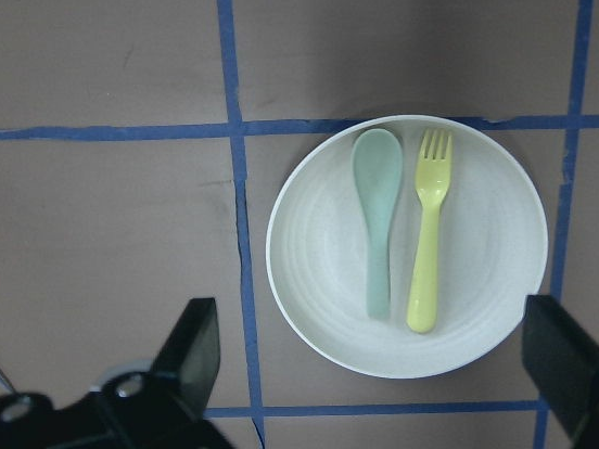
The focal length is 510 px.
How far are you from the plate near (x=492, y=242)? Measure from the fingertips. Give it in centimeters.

25.2

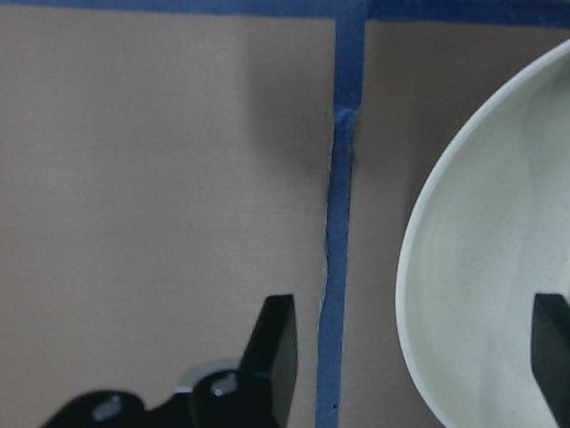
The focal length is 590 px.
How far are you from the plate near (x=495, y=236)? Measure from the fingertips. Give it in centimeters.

8.4

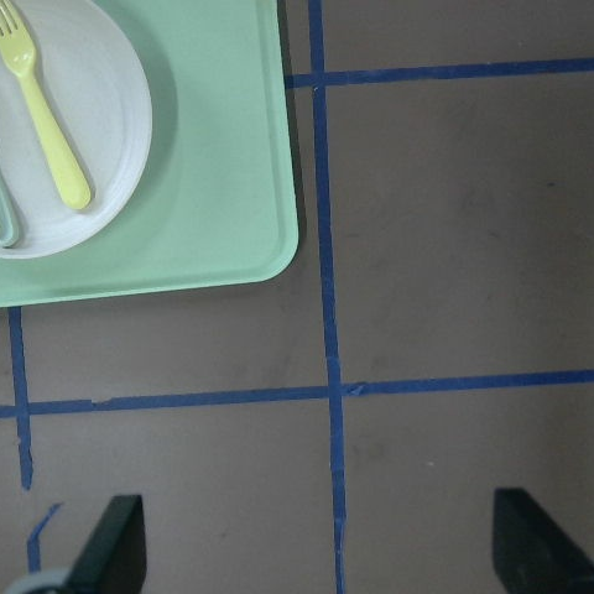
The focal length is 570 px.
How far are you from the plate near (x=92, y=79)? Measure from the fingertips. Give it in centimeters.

37.9

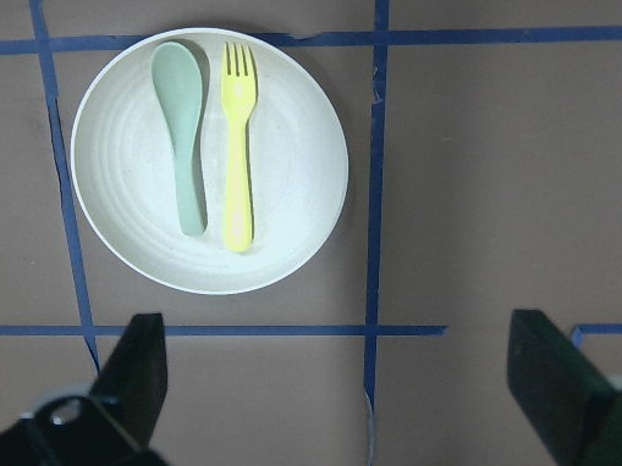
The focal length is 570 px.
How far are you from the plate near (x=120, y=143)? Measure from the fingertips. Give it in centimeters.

30.9

